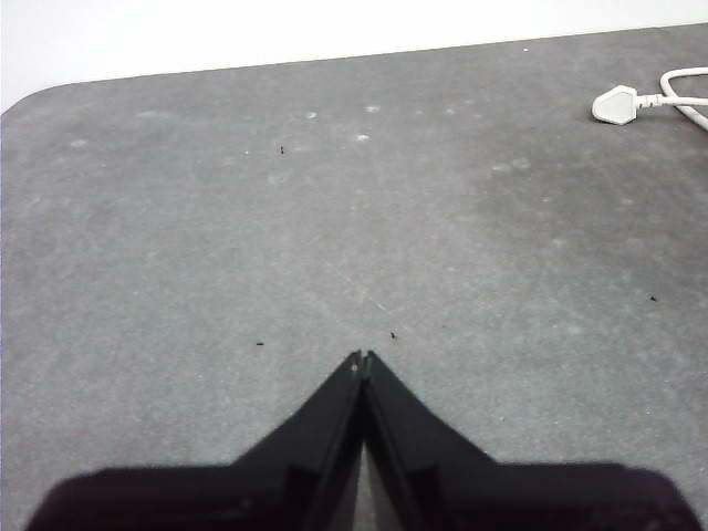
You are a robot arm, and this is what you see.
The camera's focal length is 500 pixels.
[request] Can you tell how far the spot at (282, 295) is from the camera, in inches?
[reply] Maybe 11.8 in.
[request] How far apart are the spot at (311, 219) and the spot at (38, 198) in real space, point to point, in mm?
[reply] Roughly 239 mm in a straight line.
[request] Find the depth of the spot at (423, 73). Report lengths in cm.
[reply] 60.7 cm or so.
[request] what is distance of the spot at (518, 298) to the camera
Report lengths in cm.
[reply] 28.7 cm, roughly.
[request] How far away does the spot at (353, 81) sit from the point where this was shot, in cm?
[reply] Around 60.1 cm.
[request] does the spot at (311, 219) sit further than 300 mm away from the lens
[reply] yes
